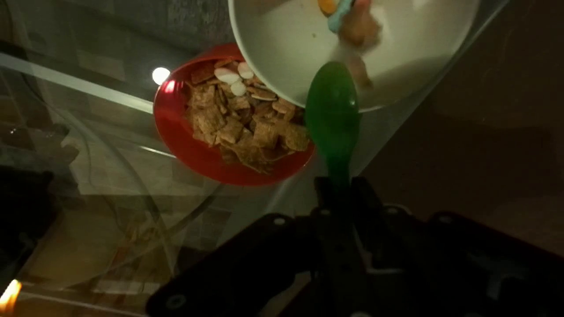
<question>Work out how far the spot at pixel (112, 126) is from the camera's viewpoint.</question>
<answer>Approximately 134.3 cm.</answer>
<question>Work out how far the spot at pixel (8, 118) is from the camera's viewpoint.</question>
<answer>Approximately 141.3 cm.</answer>
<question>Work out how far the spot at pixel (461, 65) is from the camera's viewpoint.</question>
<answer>Approximately 27.2 cm.</answer>
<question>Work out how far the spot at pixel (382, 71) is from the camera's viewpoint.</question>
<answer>Approximately 19.4 cm.</answer>
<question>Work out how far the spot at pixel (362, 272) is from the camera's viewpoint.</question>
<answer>Approximately 8.7 cm.</answer>
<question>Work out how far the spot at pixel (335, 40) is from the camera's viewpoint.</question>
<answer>Approximately 21.0 cm.</answer>
